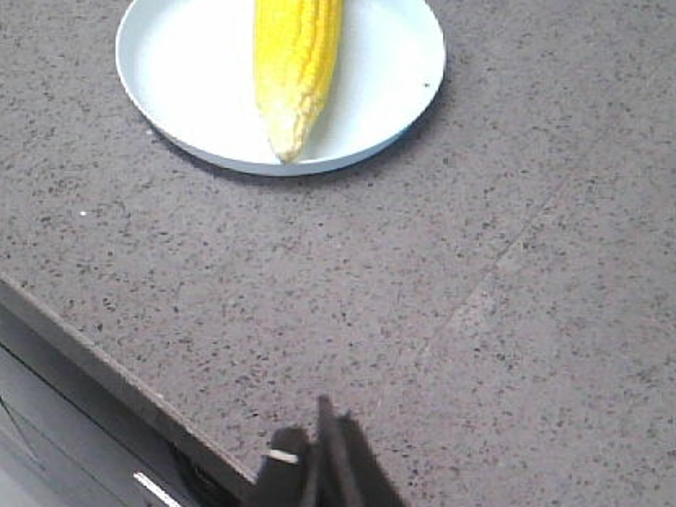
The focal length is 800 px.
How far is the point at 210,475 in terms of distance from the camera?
14.05 inches

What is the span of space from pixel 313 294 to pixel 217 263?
1.94 inches

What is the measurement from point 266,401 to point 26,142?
0.198 metres

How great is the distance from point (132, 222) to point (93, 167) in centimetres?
4.4

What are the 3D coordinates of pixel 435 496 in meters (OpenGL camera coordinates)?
(0.040, -0.099, -0.327)

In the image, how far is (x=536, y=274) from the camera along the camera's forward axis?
15.56 inches

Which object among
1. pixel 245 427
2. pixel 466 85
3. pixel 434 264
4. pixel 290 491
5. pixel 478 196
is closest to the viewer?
pixel 290 491

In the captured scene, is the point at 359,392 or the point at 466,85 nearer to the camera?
the point at 359,392

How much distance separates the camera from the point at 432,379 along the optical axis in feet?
1.174

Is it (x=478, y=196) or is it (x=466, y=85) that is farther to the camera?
(x=466, y=85)

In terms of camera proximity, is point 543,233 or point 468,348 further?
point 543,233

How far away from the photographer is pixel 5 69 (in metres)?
0.453

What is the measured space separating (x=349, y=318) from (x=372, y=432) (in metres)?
0.057

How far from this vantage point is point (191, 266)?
1.258ft

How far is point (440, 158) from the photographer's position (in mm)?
435

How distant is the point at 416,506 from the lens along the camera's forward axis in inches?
12.77

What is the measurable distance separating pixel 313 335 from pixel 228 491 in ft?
0.269

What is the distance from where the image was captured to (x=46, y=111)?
1.431 ft

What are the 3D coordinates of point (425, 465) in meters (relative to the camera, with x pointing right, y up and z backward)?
(0.036, -0.088, -0.335)

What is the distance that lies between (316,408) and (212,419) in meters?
0.045

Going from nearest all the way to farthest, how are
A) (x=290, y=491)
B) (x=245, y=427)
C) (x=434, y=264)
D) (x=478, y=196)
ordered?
(x=290, y=491), (x=245, y=427), (x=434, y=264), (x=478, y=196)

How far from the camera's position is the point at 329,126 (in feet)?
1.430

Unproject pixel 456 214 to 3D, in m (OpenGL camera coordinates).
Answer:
(0.061, 0.020, -0.413)
